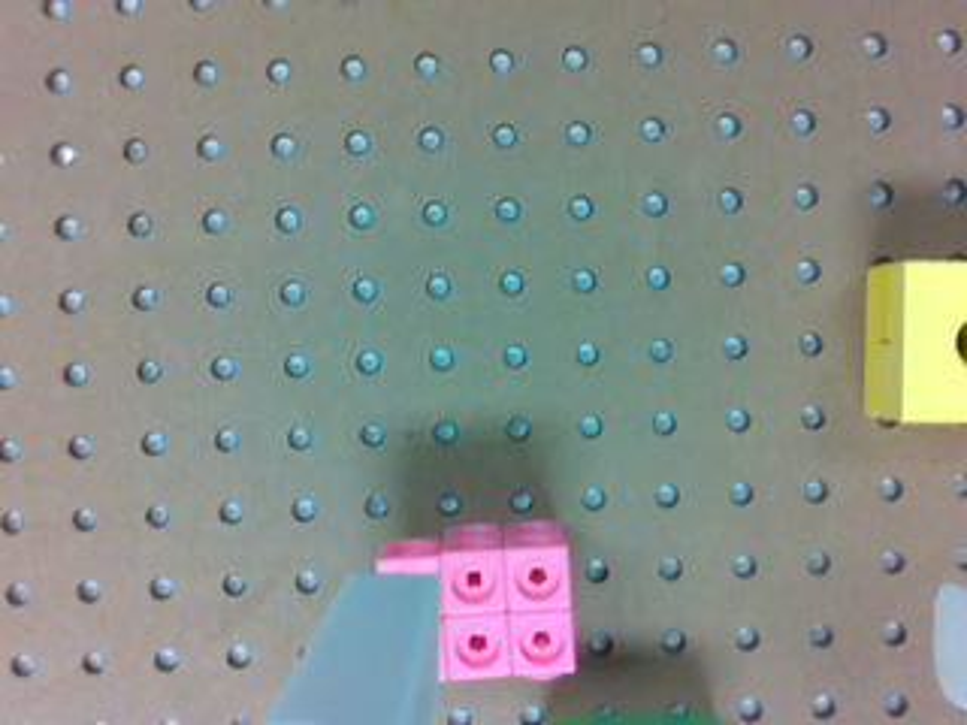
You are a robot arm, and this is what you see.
Would you say the pink block at x=536, y=545 is wider than 3.7 cm? Format: JSON Answer: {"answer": false}
